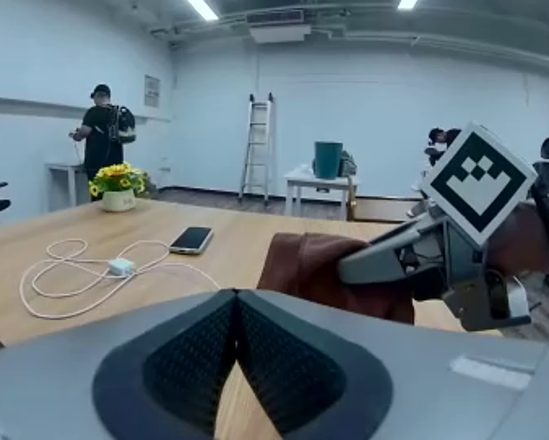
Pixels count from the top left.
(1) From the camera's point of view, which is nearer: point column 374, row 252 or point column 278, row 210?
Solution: point column 374, row 252
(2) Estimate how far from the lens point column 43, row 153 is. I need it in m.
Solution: around 1.99 m
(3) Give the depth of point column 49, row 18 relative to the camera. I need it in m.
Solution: around 1.46 m
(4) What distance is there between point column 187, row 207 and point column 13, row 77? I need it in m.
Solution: around 2.68 m
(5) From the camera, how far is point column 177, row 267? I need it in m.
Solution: around 0.49 m
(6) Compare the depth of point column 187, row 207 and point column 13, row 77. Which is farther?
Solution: point column 13, row 77
